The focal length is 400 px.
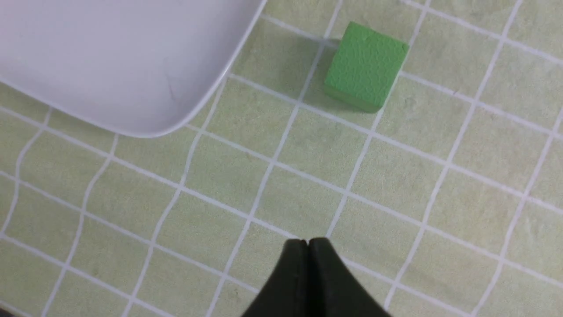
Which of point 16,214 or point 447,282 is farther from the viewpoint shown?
point 16,214

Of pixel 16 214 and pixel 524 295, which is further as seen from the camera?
pixel 16 214

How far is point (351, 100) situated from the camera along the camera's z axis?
0.743 feet

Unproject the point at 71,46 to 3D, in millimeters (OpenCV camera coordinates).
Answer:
(-140, -76, 256)

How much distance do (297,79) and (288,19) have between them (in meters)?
0.037

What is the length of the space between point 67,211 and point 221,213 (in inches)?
3.98

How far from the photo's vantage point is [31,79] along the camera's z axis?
0.252m

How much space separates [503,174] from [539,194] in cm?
2.4

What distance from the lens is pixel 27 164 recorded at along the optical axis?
0.861 feet

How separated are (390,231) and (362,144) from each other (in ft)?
0.183

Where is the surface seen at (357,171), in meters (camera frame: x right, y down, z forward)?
(0.042, 0.004, 0.246)

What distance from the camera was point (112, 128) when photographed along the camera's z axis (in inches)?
9.21

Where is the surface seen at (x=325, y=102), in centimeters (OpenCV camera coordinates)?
(2.2, -4.0, 24.7)

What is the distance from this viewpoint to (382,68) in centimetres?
21.0

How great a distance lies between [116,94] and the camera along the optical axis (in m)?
0.251

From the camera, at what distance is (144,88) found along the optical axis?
25.0cm

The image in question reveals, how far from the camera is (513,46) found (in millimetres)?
239

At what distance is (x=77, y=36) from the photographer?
0.838ft

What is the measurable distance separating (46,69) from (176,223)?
129 millimetres

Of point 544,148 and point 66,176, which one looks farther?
point 66,176
